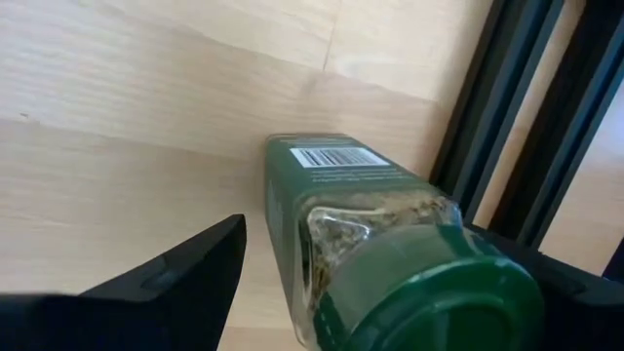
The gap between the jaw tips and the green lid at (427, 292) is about 2.2 inches.
